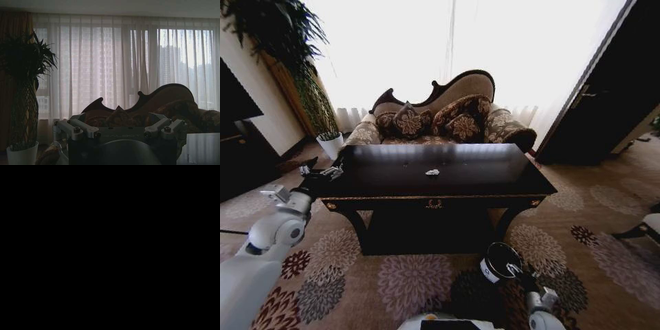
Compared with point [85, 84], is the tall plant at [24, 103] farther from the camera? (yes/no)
No.
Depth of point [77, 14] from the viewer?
2.41 meters.
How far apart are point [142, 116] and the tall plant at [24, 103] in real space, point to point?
1.47 meters.
